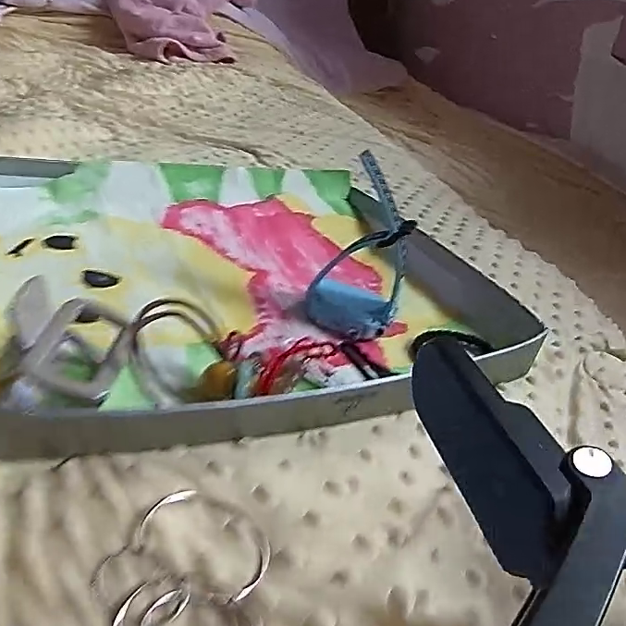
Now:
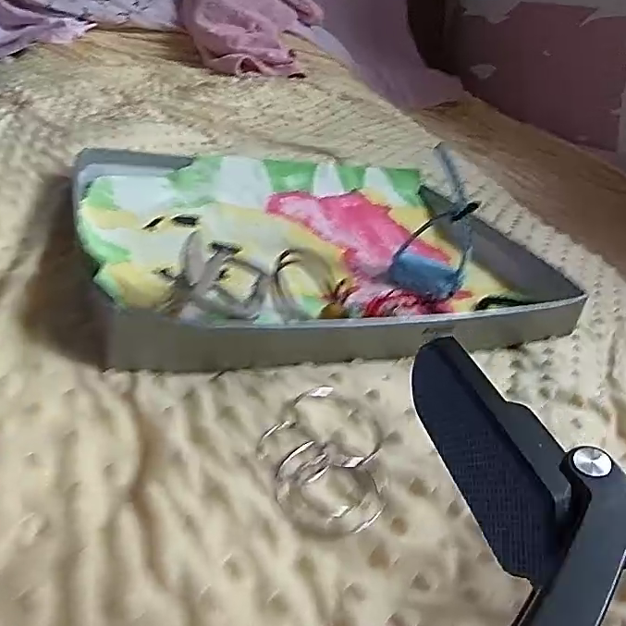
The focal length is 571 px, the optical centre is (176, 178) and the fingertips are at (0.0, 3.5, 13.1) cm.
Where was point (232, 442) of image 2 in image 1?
[58, 573]
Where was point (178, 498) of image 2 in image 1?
out of view
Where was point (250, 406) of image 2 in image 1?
[90, 518]
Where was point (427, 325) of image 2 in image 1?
[337, 395]
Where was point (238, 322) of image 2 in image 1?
[77, 407]
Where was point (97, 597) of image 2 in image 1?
out of view
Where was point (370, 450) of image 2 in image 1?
[249, 577]
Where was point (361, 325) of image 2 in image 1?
[244, 403]
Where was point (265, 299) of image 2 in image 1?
[121, 369]
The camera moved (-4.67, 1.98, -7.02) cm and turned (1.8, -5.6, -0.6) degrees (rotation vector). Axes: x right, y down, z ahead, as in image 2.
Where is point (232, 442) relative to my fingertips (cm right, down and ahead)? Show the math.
Match in image 1: (58, 573)
Lens distortion: too large to triangulate
Depth by eye ≈ 21.4 cm
Right of the camera ≈ 2.2 cm
Down from the camera ≈ 10.8 cm
From the fingertips = (right, down, depth) − fingertips = (2.2, 10.8, 21.4) − (0.0, 3.5, 13.1) = (2.2, 7.3, 8.3) cm
Between the fingers? no
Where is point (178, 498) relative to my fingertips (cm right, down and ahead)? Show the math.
Match in image 1: out of view, so can't triangulate
Depth by eye ≈ 18.4 cm
Right of the camera ≈ 0.1 cm
Down from the camera ≈ 11.6 cm
From the fingertips = (right, down, depth) − fingertips = (0.1, 11.6, 18.4) − (0.0, 3.5, 13.1) = (0.1, 8.1, 5.3) cm
Between the fingers? no
